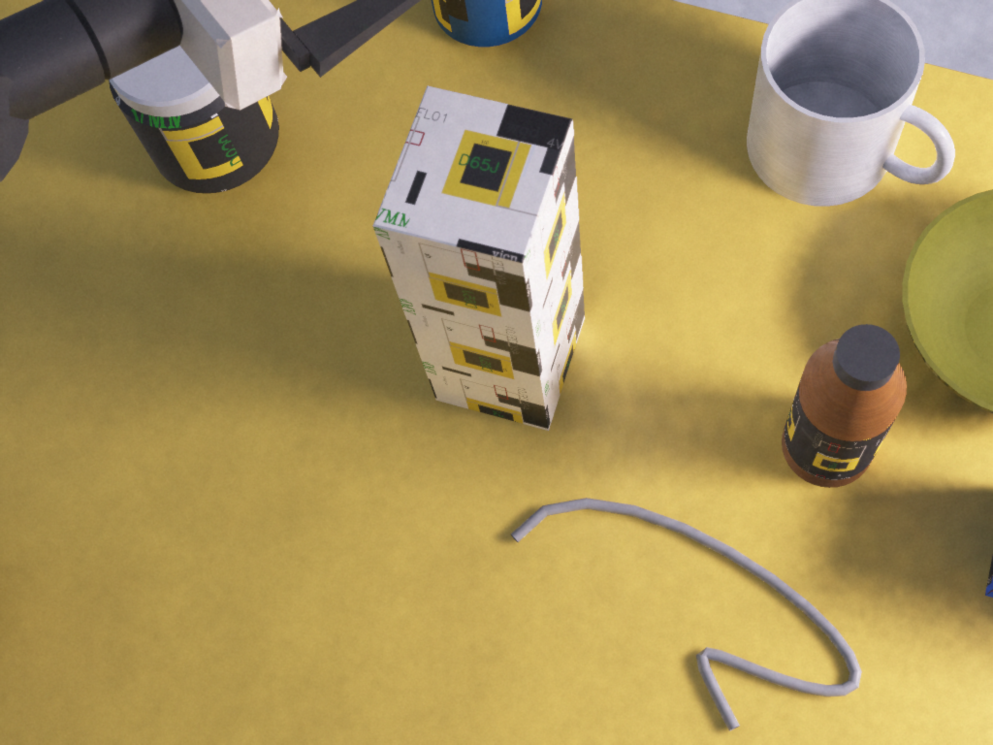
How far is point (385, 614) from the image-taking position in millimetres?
766

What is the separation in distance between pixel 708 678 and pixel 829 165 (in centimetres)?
30.5

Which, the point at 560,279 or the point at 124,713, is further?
the point at 124,713

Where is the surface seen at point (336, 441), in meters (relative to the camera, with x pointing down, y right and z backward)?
(0.041, -0.095, -0.807)

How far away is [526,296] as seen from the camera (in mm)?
623

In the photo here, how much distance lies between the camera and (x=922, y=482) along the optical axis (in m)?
0.768

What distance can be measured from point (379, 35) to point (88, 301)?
0.861 ft

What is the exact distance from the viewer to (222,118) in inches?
31.80

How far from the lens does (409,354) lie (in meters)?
0.824

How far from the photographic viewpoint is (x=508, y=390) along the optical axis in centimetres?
75.3

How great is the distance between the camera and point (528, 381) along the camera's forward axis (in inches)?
28.73

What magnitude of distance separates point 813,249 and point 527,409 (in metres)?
0.208

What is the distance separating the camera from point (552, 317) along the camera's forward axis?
0.705m

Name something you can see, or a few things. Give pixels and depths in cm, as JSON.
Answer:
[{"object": "box", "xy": [488, 252], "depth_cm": 59.4}]

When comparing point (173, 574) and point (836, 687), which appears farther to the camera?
point (173, 574)

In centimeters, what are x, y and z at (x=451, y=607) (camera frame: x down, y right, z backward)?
(13.3, -2.6, -76.4)

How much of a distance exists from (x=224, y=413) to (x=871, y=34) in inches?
17.74

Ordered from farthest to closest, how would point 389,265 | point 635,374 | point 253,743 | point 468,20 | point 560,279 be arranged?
1. point 468,20
2. point 635,374
3. point 253,743
4. point 560,279
5. point 389,265
